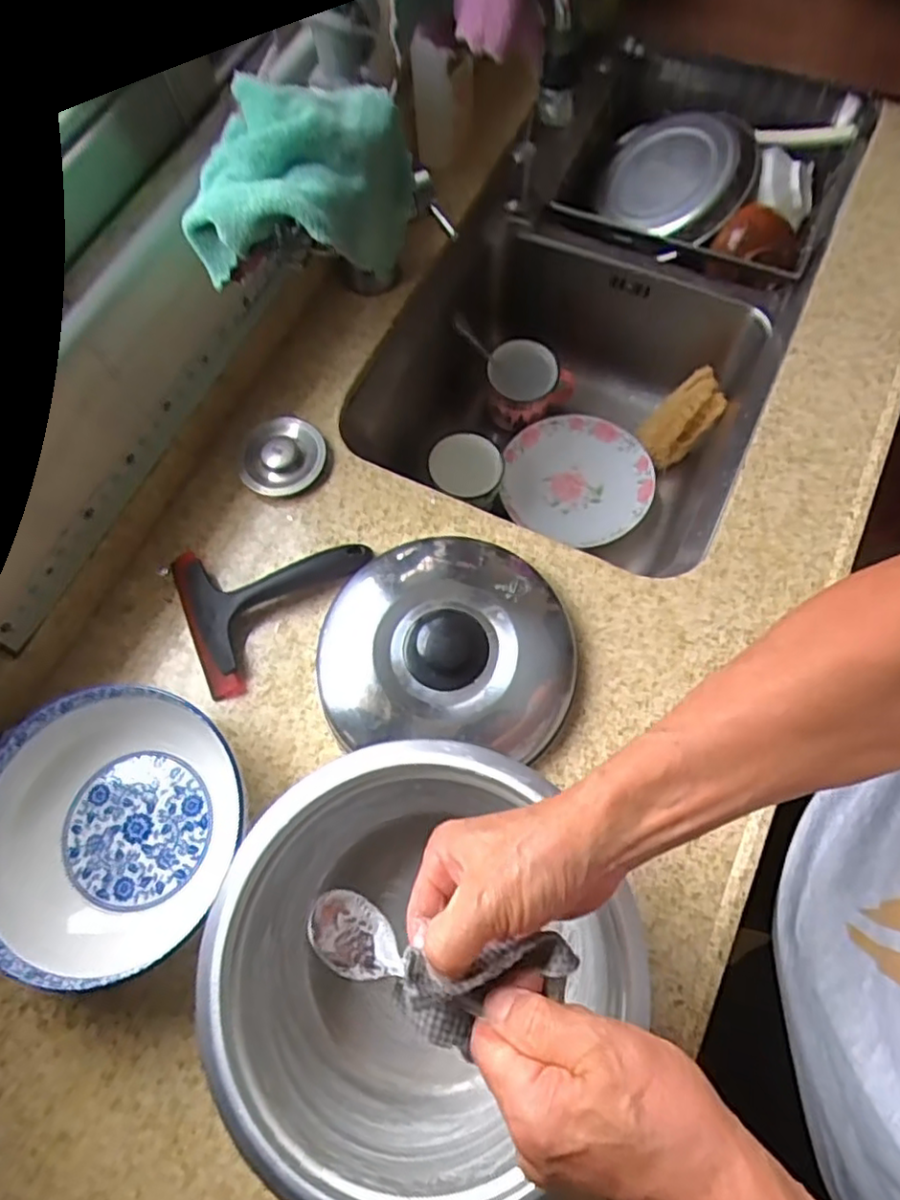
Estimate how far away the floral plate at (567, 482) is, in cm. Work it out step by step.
Endpoints: (500, 483), (655, 483)
Real size ≈ 19.7 cm
Apparent size = 655 - 500 = 155 px
Focal length ≈ 660 px
Depth = focal length · real size / apparent size = 660 · 19.7 / 155 = 83.9 cm
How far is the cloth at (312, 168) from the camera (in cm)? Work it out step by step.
Endpoints: (183, 214), (415, 213)
Real size ≈ 16.9 cm
Apparent size = √((415 - 183)² + (214 - 213)²) = 232 px
Depth = focal length · real size / apparent size = 660 · 16.9 / 232 = 48.1 cm
